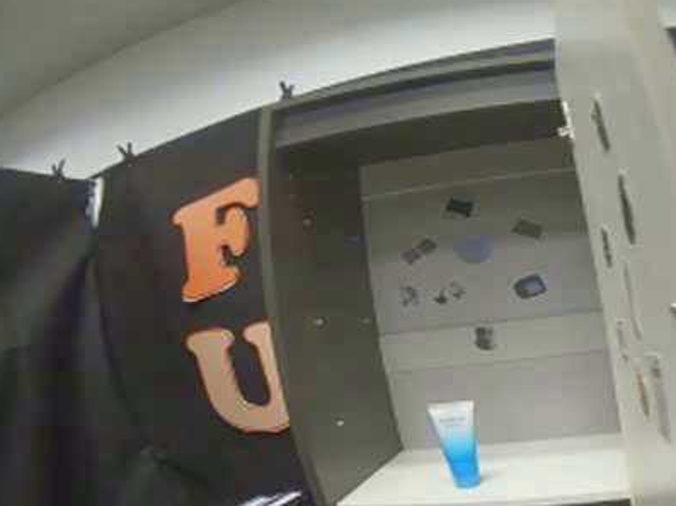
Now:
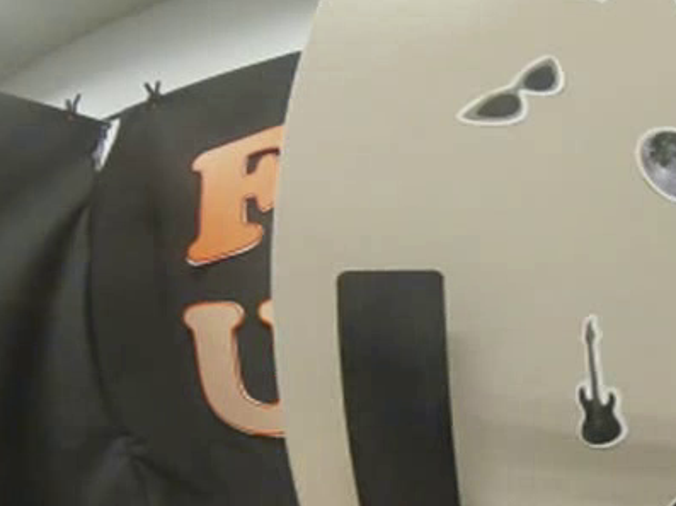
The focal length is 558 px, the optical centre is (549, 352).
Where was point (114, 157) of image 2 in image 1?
[105, 213]
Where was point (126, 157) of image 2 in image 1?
[115, 212]
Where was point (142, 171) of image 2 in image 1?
[131, 224]
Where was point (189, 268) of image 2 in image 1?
[185, 304]
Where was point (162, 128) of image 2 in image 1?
[141, 186]
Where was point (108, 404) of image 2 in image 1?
[131, 420]
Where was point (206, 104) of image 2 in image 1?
[174, 164]
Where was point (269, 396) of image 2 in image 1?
[262, 399]
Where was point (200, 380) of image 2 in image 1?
[206, 393]
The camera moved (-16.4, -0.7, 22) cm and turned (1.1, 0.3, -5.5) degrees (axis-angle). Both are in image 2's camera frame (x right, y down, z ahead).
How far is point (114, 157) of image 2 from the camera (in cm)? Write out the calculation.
In image 1: (105, 213)
Lens distortion: too large to triangulate
Depth ≈ 89.6 cm
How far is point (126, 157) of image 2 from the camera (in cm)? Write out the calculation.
In image 1: (115, 212)
Lens distortion: too large to triangulate
Depth ≈ 89.0 cm
